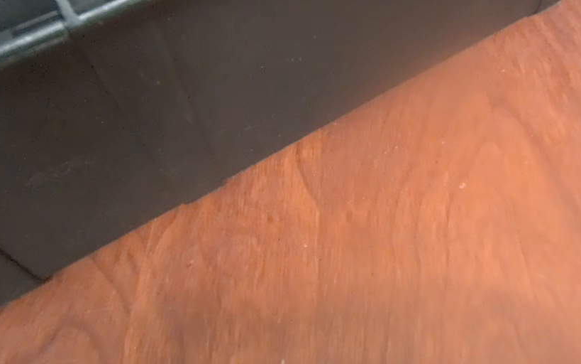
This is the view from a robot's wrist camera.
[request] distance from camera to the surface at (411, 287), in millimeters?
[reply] About 165 mm.
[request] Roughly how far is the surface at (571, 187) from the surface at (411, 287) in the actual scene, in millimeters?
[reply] About 74 mm.
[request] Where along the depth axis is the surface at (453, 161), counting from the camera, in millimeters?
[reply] About 188 mm.
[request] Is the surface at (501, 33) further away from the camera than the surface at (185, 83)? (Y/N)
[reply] Y.
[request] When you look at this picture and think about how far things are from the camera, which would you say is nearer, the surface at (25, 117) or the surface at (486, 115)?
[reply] The surface at (25, 117).
